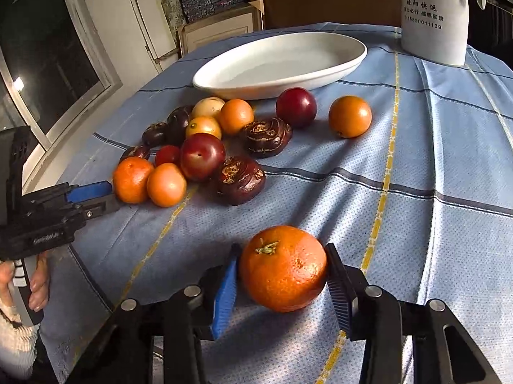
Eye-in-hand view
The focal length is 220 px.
- the orange at pixel (283, 262) est. width: 4.3 cm.
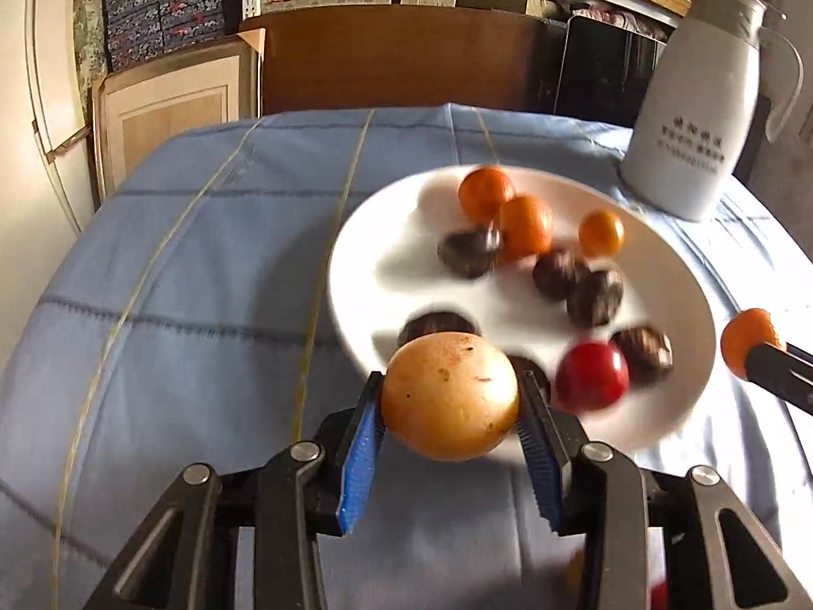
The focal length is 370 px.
- the big yellow fruit at pixel (449, 390) est. width: 4.1 cm.
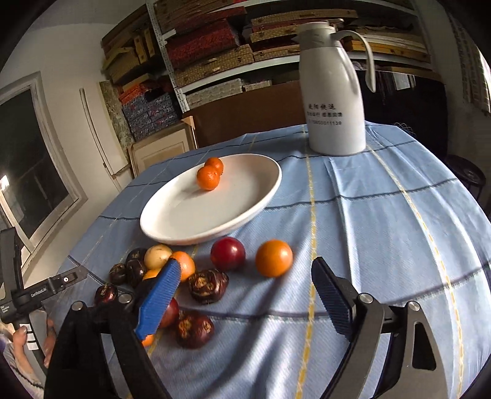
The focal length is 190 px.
- the tangerine at pixel (207, 176) est. width: 4.5 cm.
